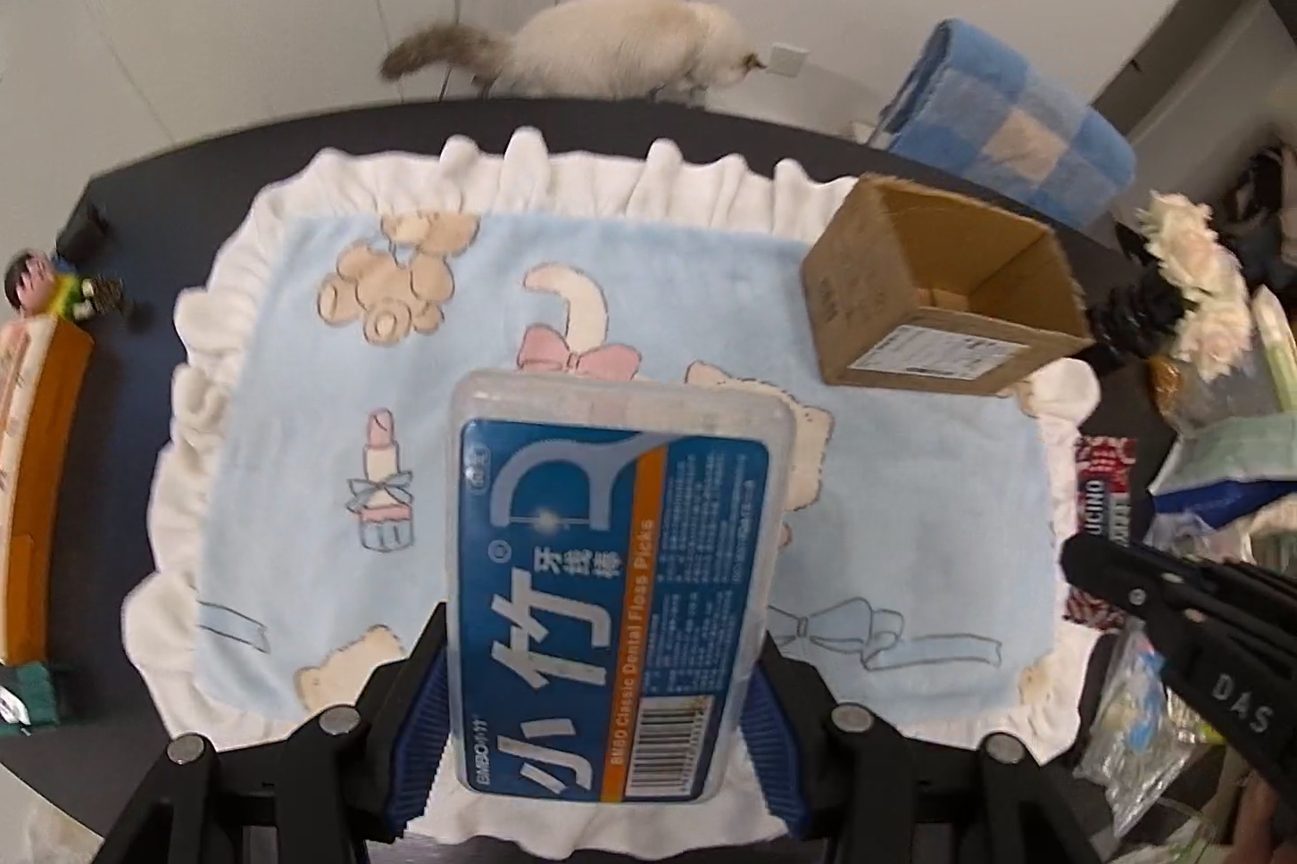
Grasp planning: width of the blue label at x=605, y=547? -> About 4.6cm
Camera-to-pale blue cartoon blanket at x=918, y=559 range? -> About 36.8cm
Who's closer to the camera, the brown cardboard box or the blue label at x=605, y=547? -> The blue label
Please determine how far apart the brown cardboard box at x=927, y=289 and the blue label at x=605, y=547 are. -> About 48.6cm
